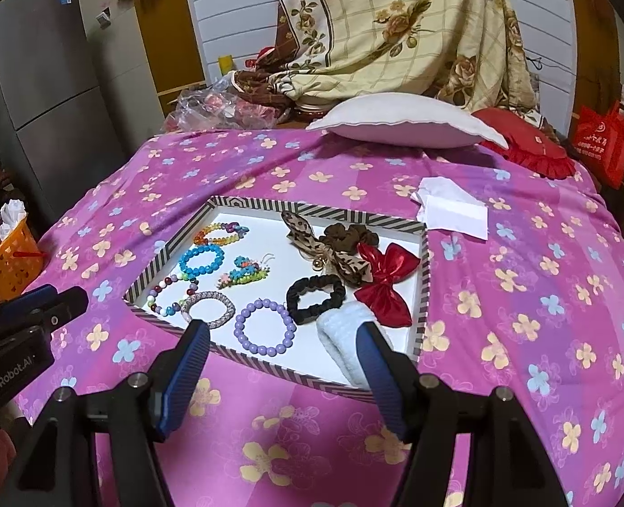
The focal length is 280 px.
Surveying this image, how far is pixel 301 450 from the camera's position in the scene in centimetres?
19.3

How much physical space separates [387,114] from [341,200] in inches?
8.69

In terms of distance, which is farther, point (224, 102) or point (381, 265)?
point (224, 102)

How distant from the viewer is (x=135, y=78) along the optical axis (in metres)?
1.123

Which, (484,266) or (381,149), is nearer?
(484,266)

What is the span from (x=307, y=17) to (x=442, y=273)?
99.5 centimetres

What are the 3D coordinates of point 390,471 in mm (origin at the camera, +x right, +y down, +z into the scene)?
(73, 182, 173)

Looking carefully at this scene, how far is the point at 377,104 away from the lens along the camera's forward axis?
1.681 ft

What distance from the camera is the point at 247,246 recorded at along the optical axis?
1.255 feet

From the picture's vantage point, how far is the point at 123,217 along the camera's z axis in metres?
0.482

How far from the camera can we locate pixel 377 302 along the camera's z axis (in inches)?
11.05

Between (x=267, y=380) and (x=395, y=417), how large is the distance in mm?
200

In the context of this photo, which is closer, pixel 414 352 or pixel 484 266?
pixel 414 352

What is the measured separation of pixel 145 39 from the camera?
920mm

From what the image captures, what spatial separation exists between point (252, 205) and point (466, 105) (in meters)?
0.896

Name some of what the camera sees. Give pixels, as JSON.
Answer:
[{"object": "purple bead bracelet", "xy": [265, 326]}, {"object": "silver mesh bracelet", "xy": [208, 309]}, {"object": "pink flowered cover", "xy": [519, 288]}]

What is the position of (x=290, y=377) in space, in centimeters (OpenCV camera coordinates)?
(-1.7, 11.1, 22.9)

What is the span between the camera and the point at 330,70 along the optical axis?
82.0 centimetres
